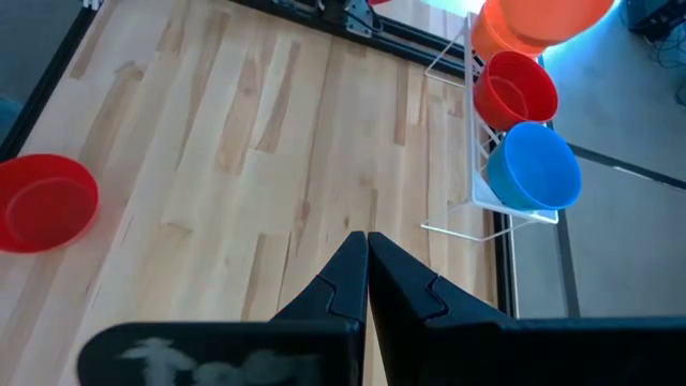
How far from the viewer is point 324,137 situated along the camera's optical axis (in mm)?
591

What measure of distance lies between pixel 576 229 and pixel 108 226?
214.3 centimetres

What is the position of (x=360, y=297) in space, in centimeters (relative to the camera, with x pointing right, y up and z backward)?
(0.4, -2.0, -6.6)

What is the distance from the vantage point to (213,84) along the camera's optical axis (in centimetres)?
56.2

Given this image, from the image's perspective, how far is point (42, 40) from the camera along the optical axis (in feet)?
1.646

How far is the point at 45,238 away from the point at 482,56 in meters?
0.650

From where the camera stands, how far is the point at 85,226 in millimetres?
434

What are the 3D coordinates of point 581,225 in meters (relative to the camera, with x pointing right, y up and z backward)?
(1.327, -0.189, -1.913)

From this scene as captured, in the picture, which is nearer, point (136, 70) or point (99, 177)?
point (99, 177)

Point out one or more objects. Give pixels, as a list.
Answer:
- white wire rack [485,193]

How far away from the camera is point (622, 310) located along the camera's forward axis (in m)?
1.787

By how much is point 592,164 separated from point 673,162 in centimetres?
80.6

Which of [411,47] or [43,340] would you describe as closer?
[43,340]

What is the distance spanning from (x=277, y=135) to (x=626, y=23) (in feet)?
12.077

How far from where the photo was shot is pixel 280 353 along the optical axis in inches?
1.41

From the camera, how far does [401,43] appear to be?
2.317ft

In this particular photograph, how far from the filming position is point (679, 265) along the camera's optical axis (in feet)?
6.667

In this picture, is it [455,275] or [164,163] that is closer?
[164,163]
